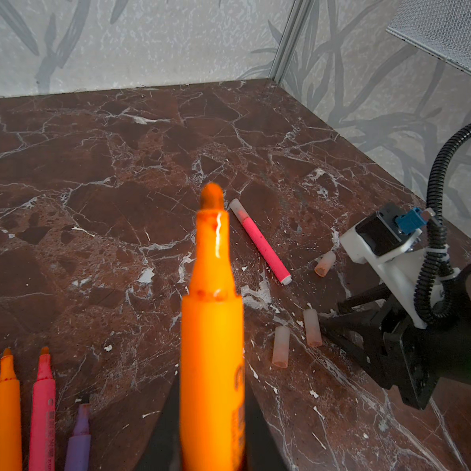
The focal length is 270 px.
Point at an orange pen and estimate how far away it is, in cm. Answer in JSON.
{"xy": [211, 306], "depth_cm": 6.1}
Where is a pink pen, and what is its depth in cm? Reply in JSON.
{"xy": [274, 261], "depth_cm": 33.5}
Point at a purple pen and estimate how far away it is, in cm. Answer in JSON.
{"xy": [77, 450], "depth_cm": 18.7}
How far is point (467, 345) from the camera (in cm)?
19.2
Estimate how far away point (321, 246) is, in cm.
38.9
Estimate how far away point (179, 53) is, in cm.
57.8
